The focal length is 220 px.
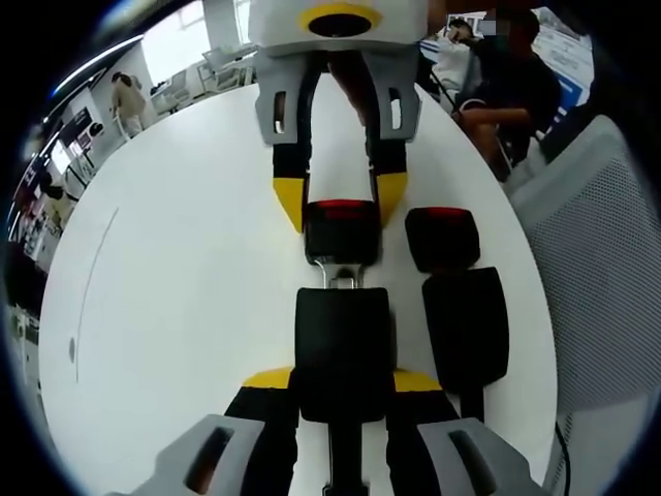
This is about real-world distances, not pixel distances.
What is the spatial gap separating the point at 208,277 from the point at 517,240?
295 millimetres

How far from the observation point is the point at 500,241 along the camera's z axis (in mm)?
171

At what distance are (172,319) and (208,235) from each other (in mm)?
83

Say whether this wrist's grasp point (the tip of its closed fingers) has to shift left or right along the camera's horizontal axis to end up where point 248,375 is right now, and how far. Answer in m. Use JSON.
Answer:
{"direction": "left", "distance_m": 0.066}

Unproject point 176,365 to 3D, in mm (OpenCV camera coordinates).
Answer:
(-130, 80, 124)

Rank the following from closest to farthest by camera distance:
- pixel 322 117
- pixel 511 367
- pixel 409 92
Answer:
1. pixel 409 92
2. pixel 511 367
3. pixel 322 117

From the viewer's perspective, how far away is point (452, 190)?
0.197 meters

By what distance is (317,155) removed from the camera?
219 mm

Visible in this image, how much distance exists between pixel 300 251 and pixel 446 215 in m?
0.113

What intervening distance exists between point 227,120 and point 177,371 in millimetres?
376

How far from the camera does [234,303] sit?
0.148 metres

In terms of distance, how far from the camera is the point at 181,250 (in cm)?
16.9

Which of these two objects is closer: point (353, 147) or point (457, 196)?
point (457, 196)

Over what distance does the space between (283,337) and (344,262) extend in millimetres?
66

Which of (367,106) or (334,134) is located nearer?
(367,106)

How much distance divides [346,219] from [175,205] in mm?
206

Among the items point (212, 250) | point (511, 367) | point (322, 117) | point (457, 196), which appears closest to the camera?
point (511, 367)

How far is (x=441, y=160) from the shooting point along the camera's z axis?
0.220 m

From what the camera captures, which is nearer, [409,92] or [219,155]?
[409,92]

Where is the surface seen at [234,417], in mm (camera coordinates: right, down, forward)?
(-37, 53, 56)

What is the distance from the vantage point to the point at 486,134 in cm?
58.5

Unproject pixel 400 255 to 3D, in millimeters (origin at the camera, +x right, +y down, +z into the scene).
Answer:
(46, -7, 164)

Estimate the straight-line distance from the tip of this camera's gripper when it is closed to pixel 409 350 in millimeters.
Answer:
46

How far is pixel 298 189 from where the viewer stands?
0.471ft

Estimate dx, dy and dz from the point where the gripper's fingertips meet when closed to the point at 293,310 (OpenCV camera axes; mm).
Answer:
(-36, -27, 31)

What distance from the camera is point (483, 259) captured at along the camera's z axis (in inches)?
6.39

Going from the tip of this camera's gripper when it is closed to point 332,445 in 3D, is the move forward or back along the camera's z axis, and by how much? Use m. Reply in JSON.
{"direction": "back", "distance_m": 0.026}
